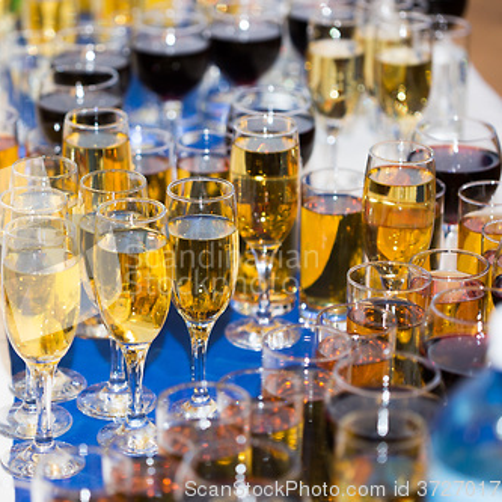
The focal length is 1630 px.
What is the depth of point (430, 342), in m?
1.019
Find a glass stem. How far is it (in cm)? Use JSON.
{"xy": [44, 403], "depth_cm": 112.0}
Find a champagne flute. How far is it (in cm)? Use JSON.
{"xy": [41, 324], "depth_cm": 106.8}
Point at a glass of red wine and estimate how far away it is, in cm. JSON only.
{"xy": [171, 58], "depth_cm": 158.9}
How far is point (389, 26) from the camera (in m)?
1.537
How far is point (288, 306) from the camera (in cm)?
132.0
